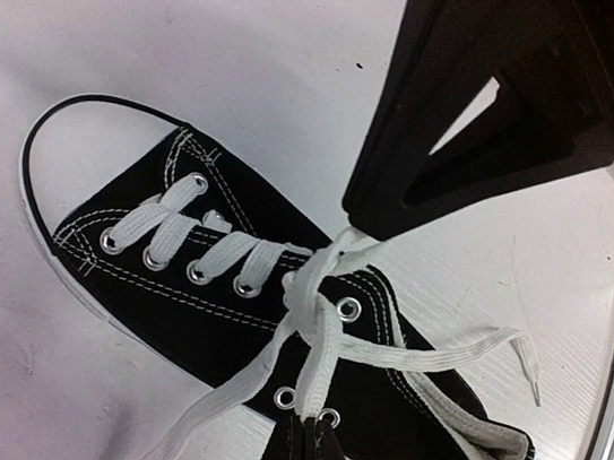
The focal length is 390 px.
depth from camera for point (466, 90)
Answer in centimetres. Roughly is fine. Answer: About 7 cm
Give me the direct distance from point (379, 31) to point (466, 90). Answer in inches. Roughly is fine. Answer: About 9 in
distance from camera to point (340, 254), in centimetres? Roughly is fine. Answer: About 12 cm
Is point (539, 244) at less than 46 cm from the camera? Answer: Yes
